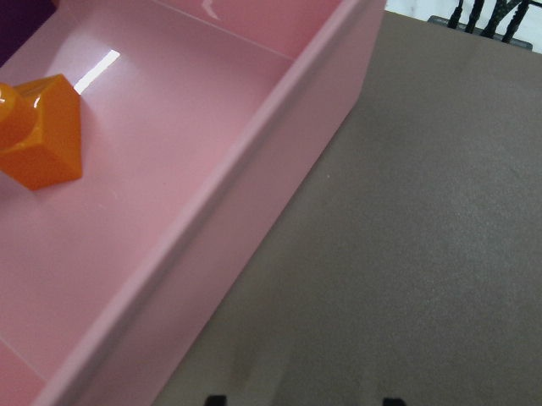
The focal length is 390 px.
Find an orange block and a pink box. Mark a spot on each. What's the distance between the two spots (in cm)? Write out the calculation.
Orange block: at (40, 116), depth ≈ 19.8 cm
Pink box: at (215, 101), depth ≈ 23.9 cm
Gap across the image ≈ 8.5 cm
Depth gap = 23.9 - 19.8 = 4.1 cm
Total distance = sqrt(gap across the image^2 + depth gap^2) = sqrt(8.5^2 + 4.1^2) = 9.4 cm
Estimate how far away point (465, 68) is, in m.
0.237
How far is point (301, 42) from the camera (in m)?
0.230
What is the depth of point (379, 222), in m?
0.203
